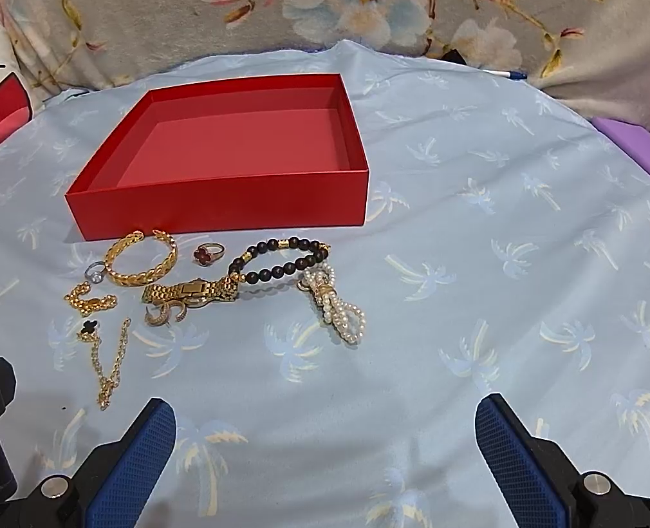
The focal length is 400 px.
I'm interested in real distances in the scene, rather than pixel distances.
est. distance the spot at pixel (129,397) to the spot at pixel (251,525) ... 10.1 centimeters.
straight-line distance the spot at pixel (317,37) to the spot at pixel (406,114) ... 23.9 centimeters.
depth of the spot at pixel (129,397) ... 19.9 centimeters.
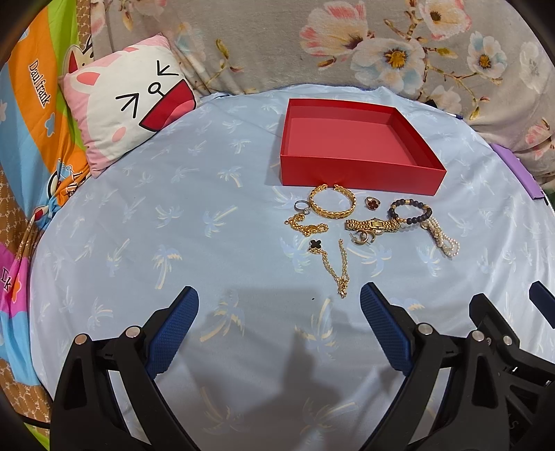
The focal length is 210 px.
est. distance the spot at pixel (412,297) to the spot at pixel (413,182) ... 16.3 centimeters.
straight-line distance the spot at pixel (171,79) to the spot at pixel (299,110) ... 35.7 centimeters.
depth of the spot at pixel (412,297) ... 17.5 centimeters.
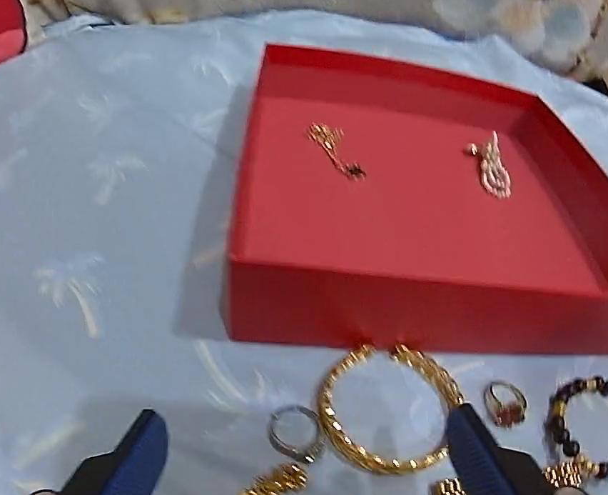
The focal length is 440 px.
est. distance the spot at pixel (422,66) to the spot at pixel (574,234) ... 17.6 centimeters.
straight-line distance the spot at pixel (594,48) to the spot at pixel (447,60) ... 24.3 centimeters.
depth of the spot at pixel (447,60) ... 41.6 centimeters.
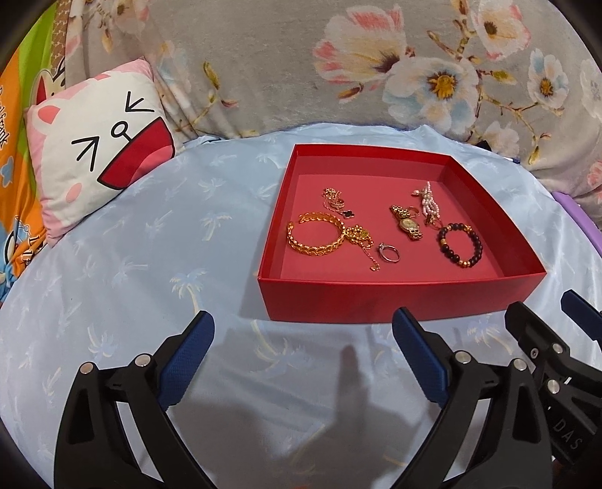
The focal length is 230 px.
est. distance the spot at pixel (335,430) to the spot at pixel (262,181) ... 30.4 centimeters.
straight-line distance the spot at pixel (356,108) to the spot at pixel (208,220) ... 37.3 centimeters.
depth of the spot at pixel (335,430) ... 10.2 centimeters.
